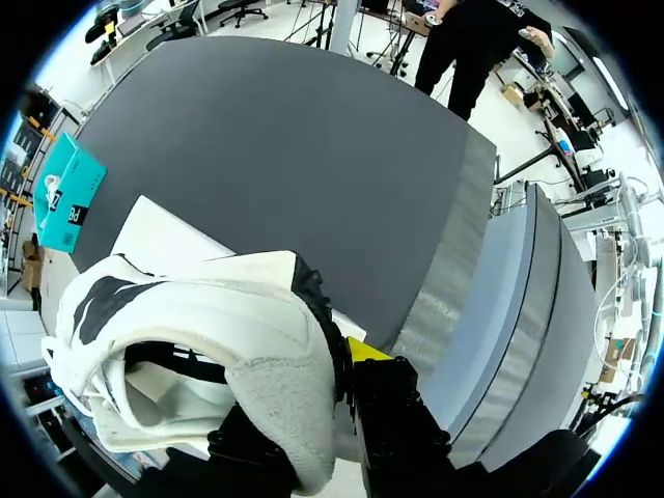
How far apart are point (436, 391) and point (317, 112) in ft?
2.484

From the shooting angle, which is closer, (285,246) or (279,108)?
(285,246)

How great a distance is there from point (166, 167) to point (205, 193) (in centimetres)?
15.4

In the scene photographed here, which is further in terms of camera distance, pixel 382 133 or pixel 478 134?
pixel 478 134

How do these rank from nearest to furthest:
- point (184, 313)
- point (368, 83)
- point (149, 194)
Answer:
point (184, 313)
point (149, 194)
point (368, 83)

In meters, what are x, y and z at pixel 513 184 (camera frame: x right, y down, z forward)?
(1.431, -0.550, 1.205)

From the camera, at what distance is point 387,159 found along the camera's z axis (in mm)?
438

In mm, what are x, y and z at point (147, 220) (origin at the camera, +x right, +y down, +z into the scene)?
(-259, -48, 229)

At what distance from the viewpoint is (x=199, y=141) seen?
15.57 inches

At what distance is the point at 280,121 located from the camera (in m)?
0.423

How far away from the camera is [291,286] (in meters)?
0.106

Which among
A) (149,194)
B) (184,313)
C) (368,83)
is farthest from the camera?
(368,83)

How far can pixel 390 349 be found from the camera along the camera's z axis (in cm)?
38.1

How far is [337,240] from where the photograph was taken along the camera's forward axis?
1.309ft

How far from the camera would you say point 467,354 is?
1.534ft

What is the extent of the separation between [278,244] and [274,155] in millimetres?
189

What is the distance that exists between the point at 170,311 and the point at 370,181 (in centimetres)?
42.4

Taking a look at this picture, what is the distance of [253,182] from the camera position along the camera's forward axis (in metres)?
0.396

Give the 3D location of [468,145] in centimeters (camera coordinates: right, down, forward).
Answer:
(40.1, -31.5, 48.7)

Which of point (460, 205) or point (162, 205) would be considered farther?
point (460, 205)

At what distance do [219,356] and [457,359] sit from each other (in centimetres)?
59.8

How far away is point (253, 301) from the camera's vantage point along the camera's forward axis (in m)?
0.076

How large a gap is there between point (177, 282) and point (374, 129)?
0.510 meters
